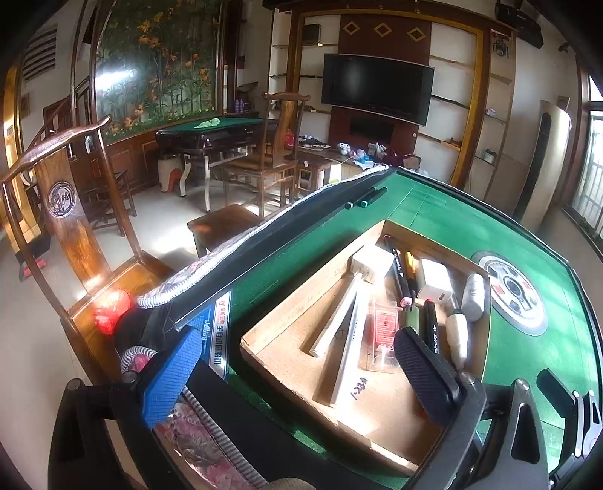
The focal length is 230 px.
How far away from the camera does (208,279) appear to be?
0.263 m

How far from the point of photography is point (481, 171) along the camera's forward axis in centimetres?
163.9

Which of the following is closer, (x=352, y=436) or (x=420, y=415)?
(x=352, y=436)

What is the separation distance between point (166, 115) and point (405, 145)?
2864 mm

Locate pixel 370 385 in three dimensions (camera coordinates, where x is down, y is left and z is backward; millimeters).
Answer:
(113, -66, -181)

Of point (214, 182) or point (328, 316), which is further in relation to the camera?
point (214, 182)

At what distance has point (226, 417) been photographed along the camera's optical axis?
0.470 feet

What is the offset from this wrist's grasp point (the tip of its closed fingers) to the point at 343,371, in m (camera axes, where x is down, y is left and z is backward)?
(0.060, -0.039, -0.049)

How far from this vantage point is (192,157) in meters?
1.851

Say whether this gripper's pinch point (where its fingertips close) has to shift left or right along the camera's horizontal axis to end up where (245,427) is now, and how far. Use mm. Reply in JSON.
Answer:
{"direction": "left", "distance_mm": 40}

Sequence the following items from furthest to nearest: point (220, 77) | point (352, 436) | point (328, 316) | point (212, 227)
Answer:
point (220, 77), point (212, 227), point (328, 316), point (352, 436)

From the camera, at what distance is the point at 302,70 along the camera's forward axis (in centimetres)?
220.3

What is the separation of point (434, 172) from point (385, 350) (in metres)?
2.546

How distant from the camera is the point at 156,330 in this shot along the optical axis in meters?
0.196

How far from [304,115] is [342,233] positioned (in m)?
2.877

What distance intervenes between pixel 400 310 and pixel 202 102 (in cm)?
342.0

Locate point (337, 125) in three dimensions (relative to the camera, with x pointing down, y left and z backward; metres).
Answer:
(-1.618, -0.478, -2.424)

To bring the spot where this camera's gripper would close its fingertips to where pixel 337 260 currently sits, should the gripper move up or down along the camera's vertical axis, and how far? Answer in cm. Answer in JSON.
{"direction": "up", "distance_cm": 3.5}

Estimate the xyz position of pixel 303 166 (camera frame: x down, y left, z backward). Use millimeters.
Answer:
(-689, -37, -1612)

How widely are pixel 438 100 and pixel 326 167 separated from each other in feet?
4.857

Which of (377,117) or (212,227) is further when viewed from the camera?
(377,117)

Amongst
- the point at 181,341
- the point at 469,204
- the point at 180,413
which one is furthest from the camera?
the point at 469,204

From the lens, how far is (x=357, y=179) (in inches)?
22.08

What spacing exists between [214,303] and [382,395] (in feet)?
0.653

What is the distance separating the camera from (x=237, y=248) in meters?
0.304

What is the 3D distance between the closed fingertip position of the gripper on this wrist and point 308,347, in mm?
95

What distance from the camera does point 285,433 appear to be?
14.0cm
